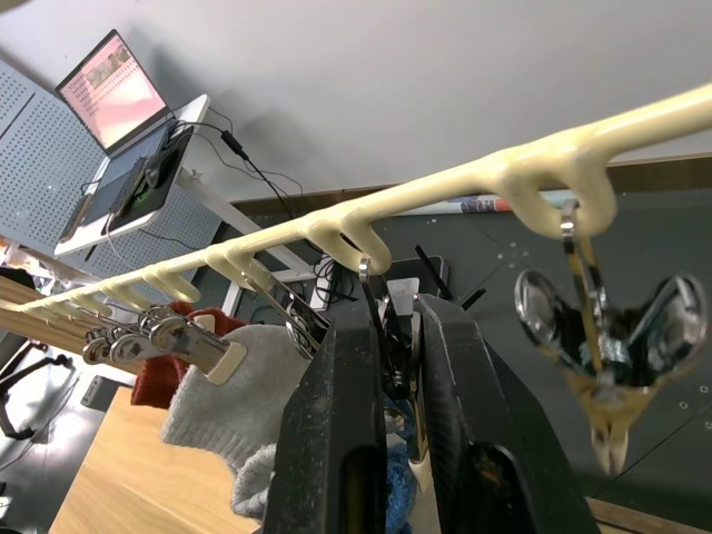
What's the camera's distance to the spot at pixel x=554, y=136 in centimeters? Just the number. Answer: 6.8
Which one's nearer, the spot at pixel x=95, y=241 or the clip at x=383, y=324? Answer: clip at x=383, y=324
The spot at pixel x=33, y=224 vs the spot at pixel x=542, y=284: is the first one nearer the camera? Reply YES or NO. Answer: NO.
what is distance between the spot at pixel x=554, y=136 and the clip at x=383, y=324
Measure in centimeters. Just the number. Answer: 4.6
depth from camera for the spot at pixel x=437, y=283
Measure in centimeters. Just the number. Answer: 104.8
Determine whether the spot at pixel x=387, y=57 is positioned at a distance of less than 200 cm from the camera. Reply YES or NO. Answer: YES.
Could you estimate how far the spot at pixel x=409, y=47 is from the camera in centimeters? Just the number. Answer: 86.5
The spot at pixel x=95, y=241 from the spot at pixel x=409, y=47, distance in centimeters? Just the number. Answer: 86.9
